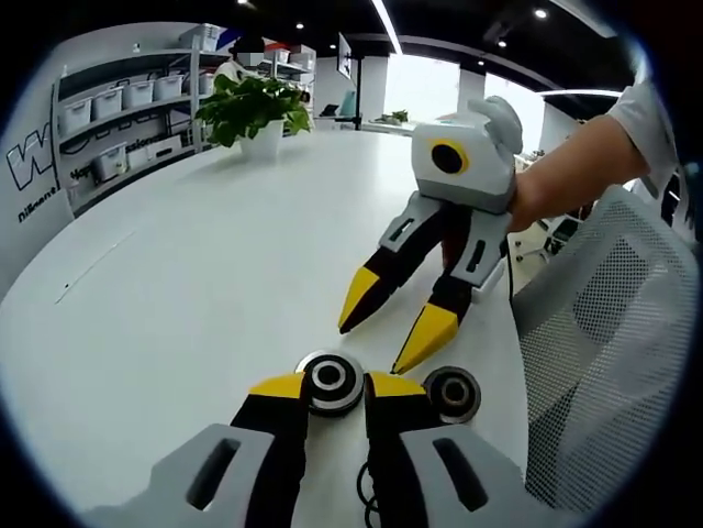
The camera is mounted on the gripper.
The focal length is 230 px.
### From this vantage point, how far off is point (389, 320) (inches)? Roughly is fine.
7

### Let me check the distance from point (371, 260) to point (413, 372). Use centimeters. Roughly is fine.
9

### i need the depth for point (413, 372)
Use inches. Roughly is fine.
6

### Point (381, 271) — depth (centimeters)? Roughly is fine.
16

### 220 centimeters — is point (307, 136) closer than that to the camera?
yep

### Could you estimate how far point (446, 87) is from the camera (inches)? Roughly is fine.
139

